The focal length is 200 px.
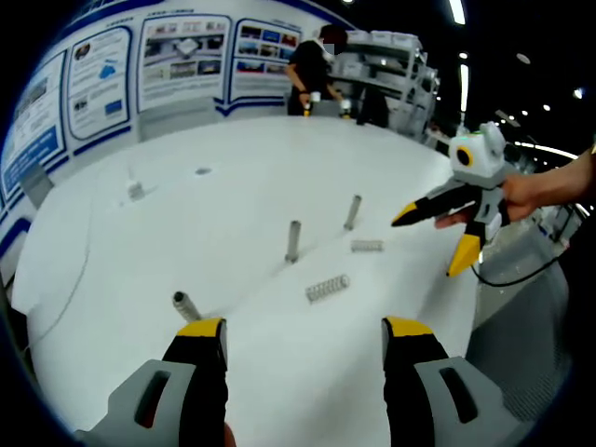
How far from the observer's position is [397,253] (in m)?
0.28

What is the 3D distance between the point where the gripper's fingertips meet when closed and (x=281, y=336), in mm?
78

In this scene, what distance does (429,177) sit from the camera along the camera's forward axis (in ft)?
2.06

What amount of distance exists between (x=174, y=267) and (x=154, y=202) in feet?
0.61

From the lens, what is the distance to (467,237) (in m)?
0.15

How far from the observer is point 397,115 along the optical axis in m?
1.87

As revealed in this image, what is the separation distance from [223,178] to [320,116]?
1.29 meters

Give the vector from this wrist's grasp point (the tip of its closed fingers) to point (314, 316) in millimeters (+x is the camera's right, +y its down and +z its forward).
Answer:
(10, 35, 79)

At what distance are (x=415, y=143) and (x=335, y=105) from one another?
0.77m

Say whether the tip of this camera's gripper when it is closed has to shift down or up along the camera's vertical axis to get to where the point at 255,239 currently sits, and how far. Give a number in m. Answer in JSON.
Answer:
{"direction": "up", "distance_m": 0.042}

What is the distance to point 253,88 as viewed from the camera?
188.1 centimetres

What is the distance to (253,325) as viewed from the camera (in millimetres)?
177

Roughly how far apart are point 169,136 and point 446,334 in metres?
1.08

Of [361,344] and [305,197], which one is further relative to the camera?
[305,197]

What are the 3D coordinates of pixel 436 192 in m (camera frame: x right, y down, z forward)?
(0.197, -0.052, 0.237)

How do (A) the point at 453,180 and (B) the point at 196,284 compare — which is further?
(A) the point at 453,180

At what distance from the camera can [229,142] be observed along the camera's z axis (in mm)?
608

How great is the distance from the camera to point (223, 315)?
180mm

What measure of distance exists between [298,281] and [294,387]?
0.12 meters

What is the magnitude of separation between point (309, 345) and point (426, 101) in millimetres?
3420

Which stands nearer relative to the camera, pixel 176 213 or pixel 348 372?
pixel 348 372

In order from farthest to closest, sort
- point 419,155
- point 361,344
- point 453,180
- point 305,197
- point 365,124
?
point 365,124 > point 419,155 > point 305,197 > point 453,180 > point 361,344

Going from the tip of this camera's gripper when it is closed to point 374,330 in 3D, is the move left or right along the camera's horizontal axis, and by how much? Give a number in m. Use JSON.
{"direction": "right", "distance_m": 0.077}

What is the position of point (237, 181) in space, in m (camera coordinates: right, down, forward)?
(-0.135, -0.098, 0.391)

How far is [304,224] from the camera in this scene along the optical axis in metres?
0.31

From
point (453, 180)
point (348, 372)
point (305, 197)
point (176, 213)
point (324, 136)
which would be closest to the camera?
point (348, 372)

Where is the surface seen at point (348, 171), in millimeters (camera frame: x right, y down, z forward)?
(128, -152, 509)
